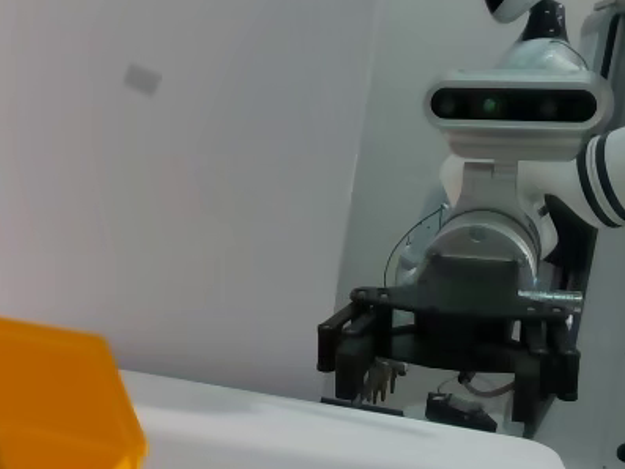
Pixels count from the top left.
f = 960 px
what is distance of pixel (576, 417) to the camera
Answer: Roughly 209.7cm from the viewpoint.
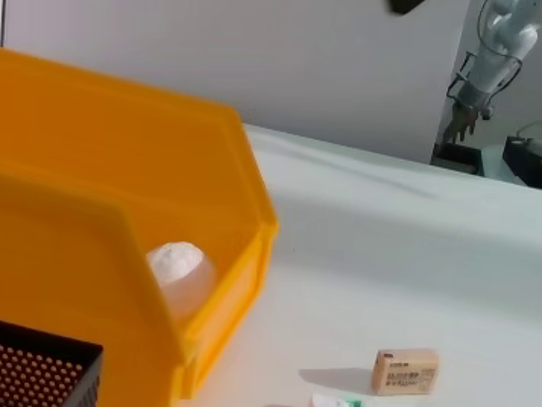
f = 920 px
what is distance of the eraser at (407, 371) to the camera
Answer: Roughly 47.8cm from the viewpoint.
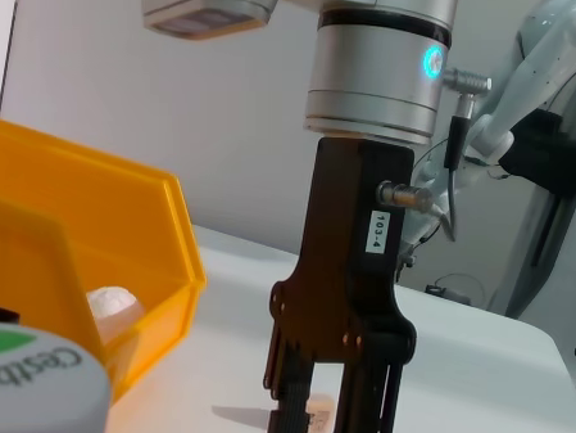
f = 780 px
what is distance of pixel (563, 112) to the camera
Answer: Roughly 200.3cm from the viewpoint.
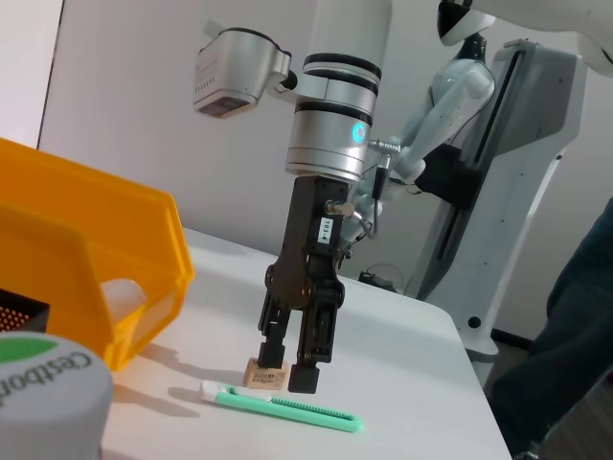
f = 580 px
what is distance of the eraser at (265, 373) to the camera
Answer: Roughly 46.1cm from the viewpoint.
